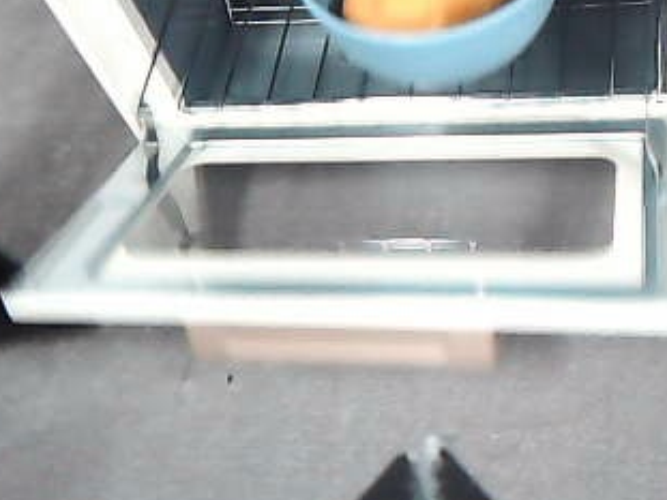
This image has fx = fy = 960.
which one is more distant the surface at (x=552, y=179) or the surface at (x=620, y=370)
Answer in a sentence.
Given the surface at (x=552, y=179) and the surface at (x=620, y=370), the farther one from the lens is the surface at (x=552, y=179).
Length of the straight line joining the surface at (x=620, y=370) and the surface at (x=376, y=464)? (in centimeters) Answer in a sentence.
A straight line from the surface at (x=620, y=370) to the surface at (x=376, y=464) would be 12.4cm long.
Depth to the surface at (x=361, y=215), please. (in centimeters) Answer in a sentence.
The distance between the lens and the surface at (x=361, y=215) is 53.1cm.
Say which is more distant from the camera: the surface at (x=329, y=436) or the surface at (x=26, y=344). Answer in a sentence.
Of the surface at (x=329, y=436) and the surface at (x=26, y=344), the camera is farther from the surface at (x=26, y=344).
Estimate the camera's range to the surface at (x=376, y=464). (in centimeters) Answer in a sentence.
In camera coordinates, the surface at (x=376, y=464) has a depth of 44.8cm.
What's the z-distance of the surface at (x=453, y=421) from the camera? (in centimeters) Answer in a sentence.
The distance from the camera to the surface at (x=453, y=421) is 45.0cm.
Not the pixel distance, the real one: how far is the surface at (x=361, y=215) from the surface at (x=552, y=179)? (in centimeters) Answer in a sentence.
The distance from the surface at (x=361, y=215) to the surface at (x=552, y=179) is 10.6cm.
